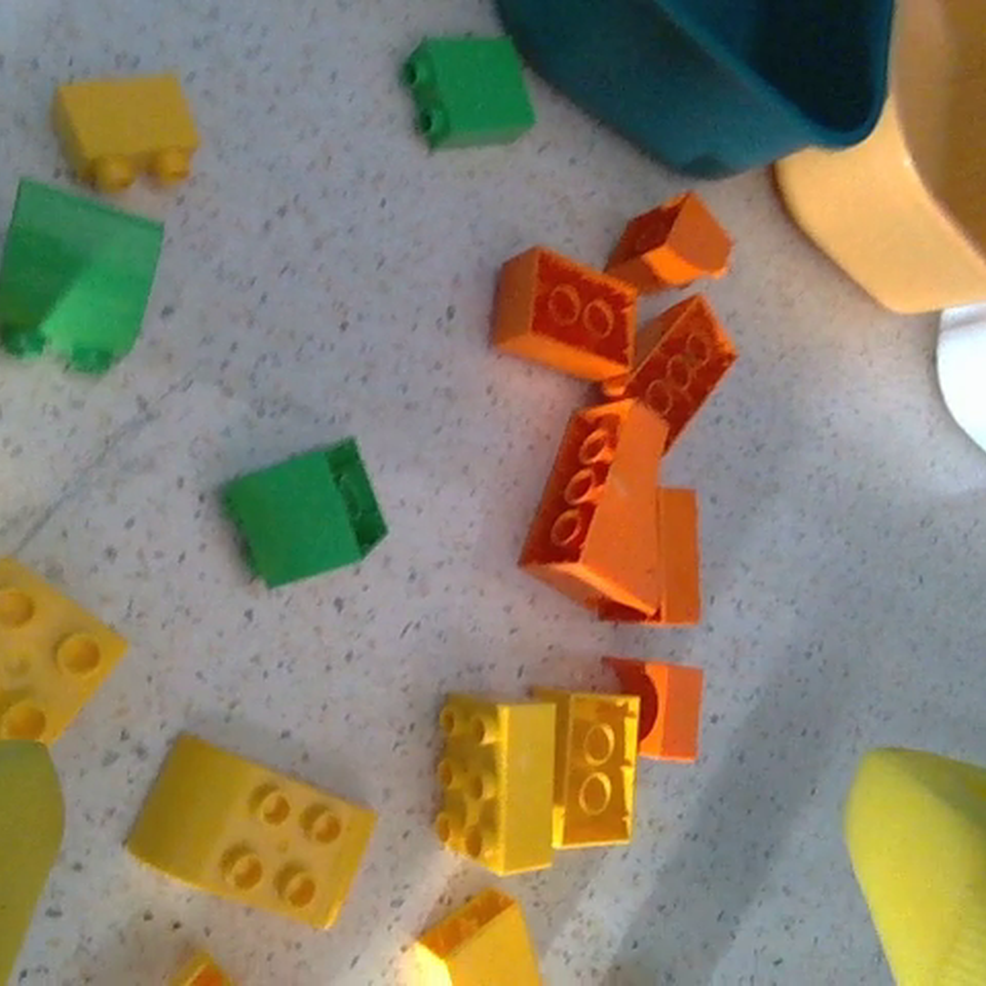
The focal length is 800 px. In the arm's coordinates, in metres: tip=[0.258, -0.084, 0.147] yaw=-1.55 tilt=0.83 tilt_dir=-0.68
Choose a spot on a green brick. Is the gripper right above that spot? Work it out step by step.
Green brick: at (81, 257)
Where the gripper would land: (144, 675)
Error right in the image ~ -0.026 m
Error up in the image ~ 0.097 m
Image right, in the arm's axes = (cos(yaw), sin(yaw)) = (cos(-1.55), sin(-1.55)) = (0.021, -1.000)
Image up, in the arm's axes = (-sin(yaw), cos(yaw)) = (1.000, 0.021)
Move = error right * image right + error up * image up = -0.026 * (0.021, -1.000) + 0.097 * (1.000, 0.021) = (0.096, 0.028) m
Target = tip + move = (0.258, -0.084) + (0.096, 0.028) = (0.354, -0.056) m
Distance to move = sqrt(0.096**2 + 0.028**2) = 0.100 m
Lined up (within 0.02 m)? 0.100 >= 0.02, so no
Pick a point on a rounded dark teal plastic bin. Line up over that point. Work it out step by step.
Rounded dark teal plastic bin: at (719, 87)
Where the gripper would land: (144, 675)
Error right in the image ~ 0.164 m
Error up in the image ~ 0.193 m
Image right, in the arm's axes = (cos(yaw), sin(yaw)) = (cos(-1.55), sin(-1.55)) = (0.021, -1.000)
Image up, in the arm's axes = (-sin(yaw), cos(yaw)) = (1.000, 0.021)
Move = error right * image right + error up * image up = 0.164 * (0.021, -1.000) + 0.193 * (1.000, 0.021) = (0.196, -0.160) m
Target = tip + move = (0.258, -0.084) + (0.196, -0.160) = (0.454, -0.244) m
Distance to move = sqrt(0.196**2 + (-0.160)**2) = 0.253 m
Lined up already (within 0.02 m)? 0.253 >= 0.02, so no
